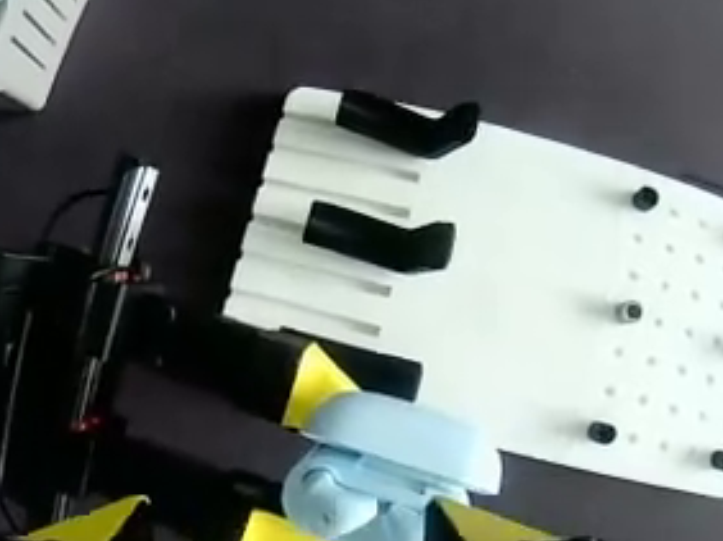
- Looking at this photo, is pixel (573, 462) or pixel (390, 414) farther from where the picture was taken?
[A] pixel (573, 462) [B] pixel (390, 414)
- A
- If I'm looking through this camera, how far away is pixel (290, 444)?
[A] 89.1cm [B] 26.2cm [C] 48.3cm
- B
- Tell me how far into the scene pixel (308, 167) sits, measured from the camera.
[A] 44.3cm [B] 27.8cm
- B
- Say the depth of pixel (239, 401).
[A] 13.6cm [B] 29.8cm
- A
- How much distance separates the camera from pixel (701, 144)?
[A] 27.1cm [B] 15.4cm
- A
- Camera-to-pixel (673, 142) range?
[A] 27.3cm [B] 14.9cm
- A
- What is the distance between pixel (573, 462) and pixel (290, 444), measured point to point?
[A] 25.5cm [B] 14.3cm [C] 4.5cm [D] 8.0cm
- B
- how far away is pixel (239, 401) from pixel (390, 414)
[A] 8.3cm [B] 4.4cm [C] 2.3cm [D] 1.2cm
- B
